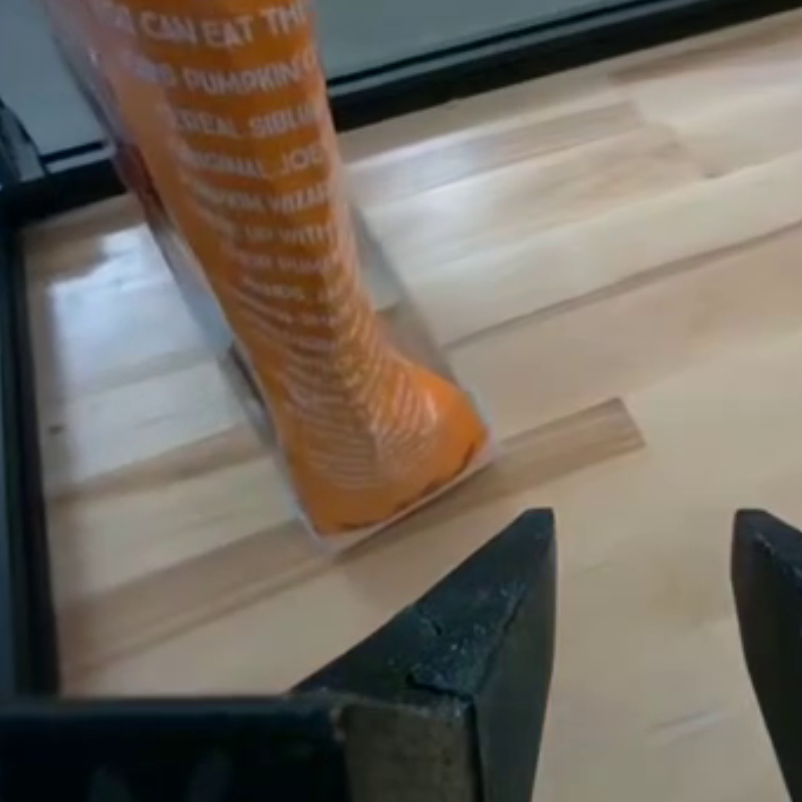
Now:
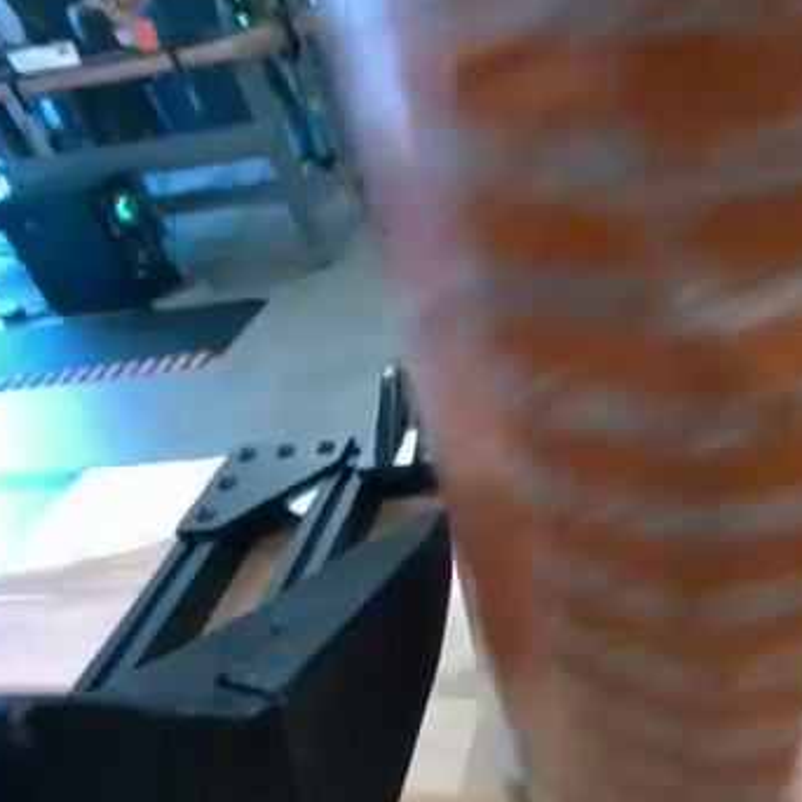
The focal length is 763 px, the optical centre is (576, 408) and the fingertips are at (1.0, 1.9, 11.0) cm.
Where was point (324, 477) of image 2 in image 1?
out of view
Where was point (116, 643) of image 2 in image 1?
out of view
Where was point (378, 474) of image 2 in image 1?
[6, 199]
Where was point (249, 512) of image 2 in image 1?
out of view
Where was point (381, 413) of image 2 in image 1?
out of view
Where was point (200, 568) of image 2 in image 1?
out of view
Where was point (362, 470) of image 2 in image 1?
out of view
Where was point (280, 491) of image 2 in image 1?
out of view
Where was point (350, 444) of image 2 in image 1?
out of view
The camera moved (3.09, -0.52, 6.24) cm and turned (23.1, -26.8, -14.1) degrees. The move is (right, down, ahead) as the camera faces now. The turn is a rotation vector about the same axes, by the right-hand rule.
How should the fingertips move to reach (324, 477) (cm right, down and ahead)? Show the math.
In image 1: out of view, so can't triangulate
Depth: about 33.9 cm
Right of the camera = (x - centre x) * depth / focal length = (324 - 576) * 33.9 / 763 = -11.2 cm
Down from the camera = (y - centre y) * depth / focal length = (477 - 408) * 33.9 / 763 = 3.1 cm
From the fingertips = (right, down, depth) - fingertips = (-11.2, 3.1, 33.9) - (1.0, 1.9, 11.0) = (-12.2, 1.2, 22.9) cm
Between the fingers? no
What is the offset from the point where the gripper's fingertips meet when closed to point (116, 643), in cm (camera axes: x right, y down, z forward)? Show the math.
In image 1: out of view, so can't triangulate
Depth: about 27.8 cm
Right of the camera: about -17.0 cm
Down from the camera: about 8.7 cm
From the fingertips = (right, down, depth) - fingertips = (-17.0, 8.7, 27.8) - (1.0, 1.9, 11.0) = (-18.0, 6.8, 16.8) cm
Between the fingers? no
